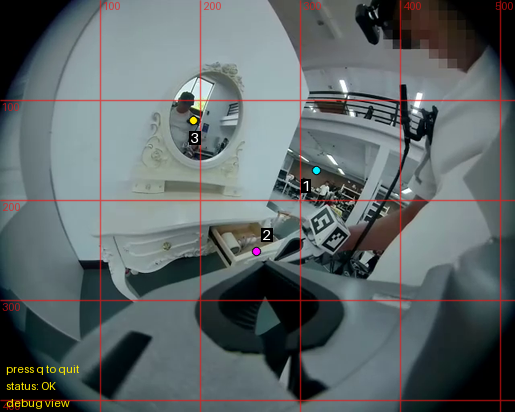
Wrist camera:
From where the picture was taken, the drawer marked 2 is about 0.52 m away.
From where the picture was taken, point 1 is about 5.42 m away.
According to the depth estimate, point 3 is 0.62 m from the camera.
